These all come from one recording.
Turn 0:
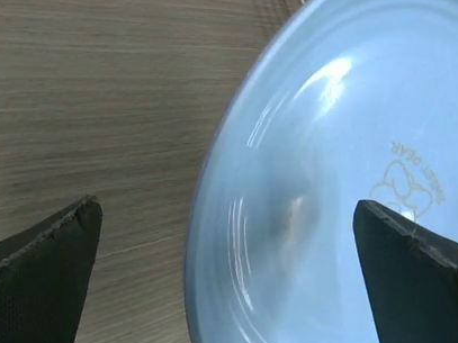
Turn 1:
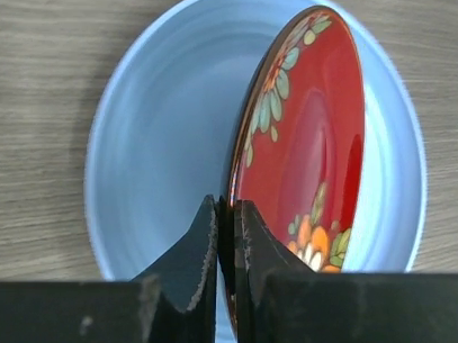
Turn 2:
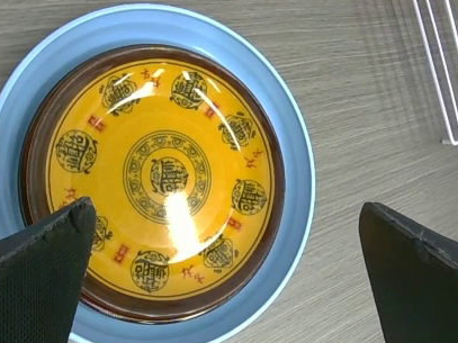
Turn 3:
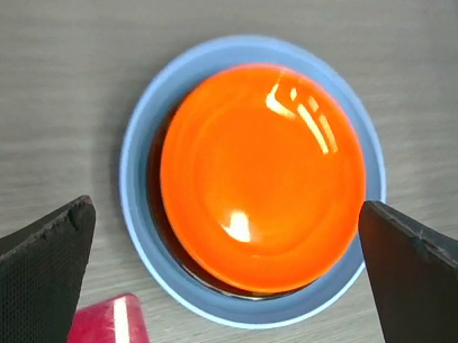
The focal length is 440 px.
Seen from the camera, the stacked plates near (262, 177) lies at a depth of 0.306 m.
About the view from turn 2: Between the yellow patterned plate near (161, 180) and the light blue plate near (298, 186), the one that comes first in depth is the yellow patterned plate.
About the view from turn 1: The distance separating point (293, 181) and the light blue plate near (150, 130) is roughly 0.073 m.
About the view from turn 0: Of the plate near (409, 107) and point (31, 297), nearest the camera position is point (31, 297).
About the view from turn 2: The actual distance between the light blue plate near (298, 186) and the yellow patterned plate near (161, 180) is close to 0.094 m.
